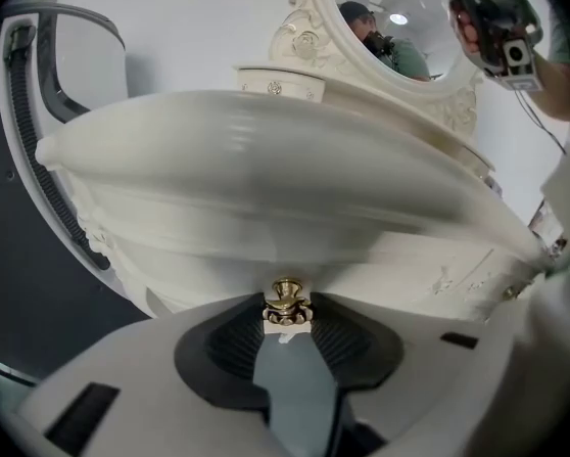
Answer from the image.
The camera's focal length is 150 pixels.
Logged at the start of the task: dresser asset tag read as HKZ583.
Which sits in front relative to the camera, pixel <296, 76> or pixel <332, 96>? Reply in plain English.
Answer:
Between pixel <296, 76> and pixel <332, 96>, the one more in the foreground is pixel <296, 76>.
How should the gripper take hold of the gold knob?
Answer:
Grip it gently but firmly, pull straight
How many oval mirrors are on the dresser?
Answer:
There is one mirror.
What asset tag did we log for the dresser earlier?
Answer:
HKZ583
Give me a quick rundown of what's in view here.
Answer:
A gripper is up against a cream, ornate piece of furniture with carved trim and metal knobs. A mirror in a carved frame sits above it, reflecting someone in a dark cap. Another handheld device with a cable is visible at the upper right.
